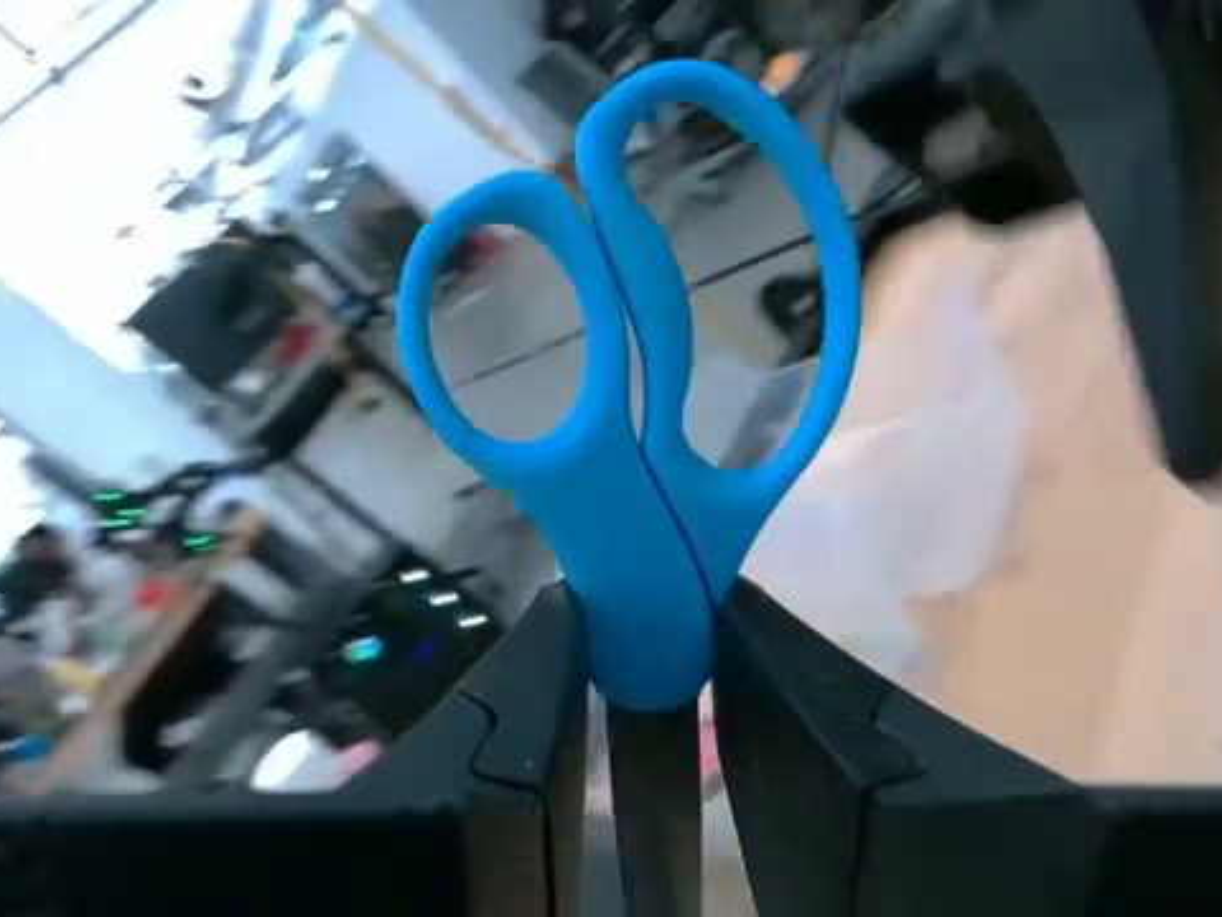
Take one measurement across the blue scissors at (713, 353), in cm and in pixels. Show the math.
Actual span: about 4.7 cm
Edges: (501, 488), (856, 263)
Span in pixels = sqrt((856 - 501)^2 + (488 - 263)^2) = 420 px
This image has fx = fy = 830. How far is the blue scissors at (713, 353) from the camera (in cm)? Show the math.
Distance = focal length * actual span / span in pixels = 830 * 4.7 / 420 = 9.3 cm
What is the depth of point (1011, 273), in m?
0.521
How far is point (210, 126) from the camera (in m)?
3.925
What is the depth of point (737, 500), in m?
0.096
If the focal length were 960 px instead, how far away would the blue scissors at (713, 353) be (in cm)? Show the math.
Distance = focal length * actual span / span in pixels = 960 * 4.7 / 420 = 10.7 cm
